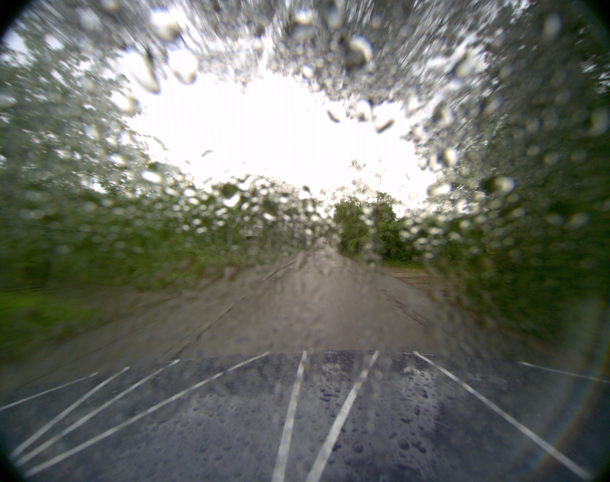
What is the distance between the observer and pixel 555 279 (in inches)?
107

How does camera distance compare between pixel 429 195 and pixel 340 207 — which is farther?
pixel 340 207

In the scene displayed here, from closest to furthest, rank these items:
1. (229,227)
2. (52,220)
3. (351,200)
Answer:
(52,220), (229,227), (351,200)

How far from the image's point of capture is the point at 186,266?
307 inches

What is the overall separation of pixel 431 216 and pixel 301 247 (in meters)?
24.9

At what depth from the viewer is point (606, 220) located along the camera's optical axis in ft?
7.76

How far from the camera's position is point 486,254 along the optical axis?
401 cm

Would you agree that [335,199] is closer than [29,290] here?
No

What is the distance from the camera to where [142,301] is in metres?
5.51

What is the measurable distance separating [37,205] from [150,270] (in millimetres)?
4467

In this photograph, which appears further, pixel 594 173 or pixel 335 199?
pixel 335 199

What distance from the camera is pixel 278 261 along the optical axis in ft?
53.1

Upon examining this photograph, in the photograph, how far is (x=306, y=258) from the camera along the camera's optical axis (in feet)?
70.5

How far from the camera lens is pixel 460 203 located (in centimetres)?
1375

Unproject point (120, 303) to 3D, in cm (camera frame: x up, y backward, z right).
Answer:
(-146, -518, -448)

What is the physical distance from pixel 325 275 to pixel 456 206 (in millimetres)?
13364

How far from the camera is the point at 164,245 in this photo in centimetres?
848

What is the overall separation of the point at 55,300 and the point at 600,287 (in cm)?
950

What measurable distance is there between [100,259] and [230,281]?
395cm

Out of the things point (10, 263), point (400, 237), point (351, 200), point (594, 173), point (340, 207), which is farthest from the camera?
point (340, 207)

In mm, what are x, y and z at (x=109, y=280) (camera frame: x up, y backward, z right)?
(-1073, -6241, -5740)

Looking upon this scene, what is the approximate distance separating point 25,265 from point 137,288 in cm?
264

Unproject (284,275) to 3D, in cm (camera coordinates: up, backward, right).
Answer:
(-157, -1036, -103)
